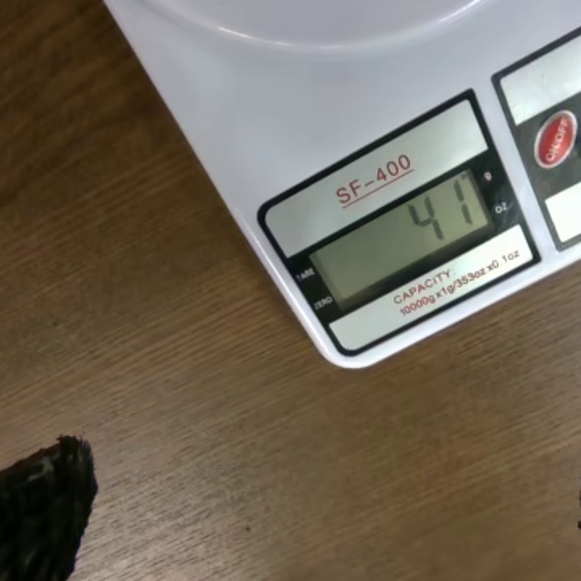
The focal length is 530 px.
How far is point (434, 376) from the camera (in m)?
0.19
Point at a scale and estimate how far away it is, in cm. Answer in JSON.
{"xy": [441, 142], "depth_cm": 14.5}
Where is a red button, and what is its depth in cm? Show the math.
Location: (557, 136)
Edges: (546, 168), (564, 111)
Apparent size = sqrt((564 - 546)^2 + (168 - 111)^2) = 60 px
True size ≈ 1.6 cm
Distance from the camera = focal length * true size / apparent size = 530 * 1.6 / 60 = 14.1 cm
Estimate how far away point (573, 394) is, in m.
0.19
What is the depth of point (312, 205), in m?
0.15
